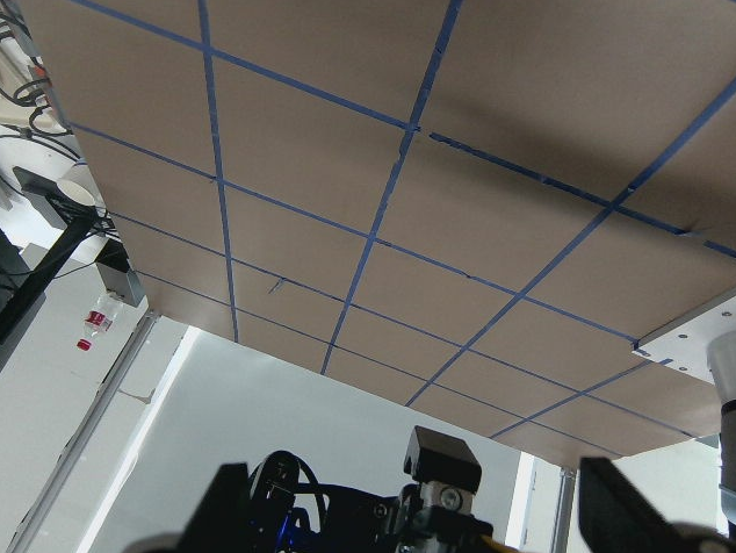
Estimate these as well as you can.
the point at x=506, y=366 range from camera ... 103 cm
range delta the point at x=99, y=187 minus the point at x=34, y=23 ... 30 cm
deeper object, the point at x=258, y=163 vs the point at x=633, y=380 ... The point at x=633, y=380
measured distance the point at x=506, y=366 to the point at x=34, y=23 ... 91 cm
